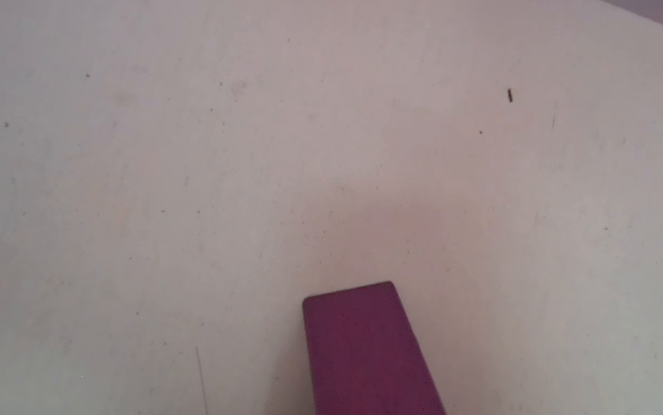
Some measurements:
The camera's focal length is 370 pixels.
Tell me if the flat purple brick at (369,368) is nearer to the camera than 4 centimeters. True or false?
false
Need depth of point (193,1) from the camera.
13.3 centimeters
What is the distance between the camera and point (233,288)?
11.3 centimeters
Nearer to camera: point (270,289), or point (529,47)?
point (270,289)
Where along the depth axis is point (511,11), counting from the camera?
14.2 centimeters
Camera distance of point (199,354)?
10.8 centimeters
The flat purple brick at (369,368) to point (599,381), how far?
8.5 centimeters
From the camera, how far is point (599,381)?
11.4 centimeters
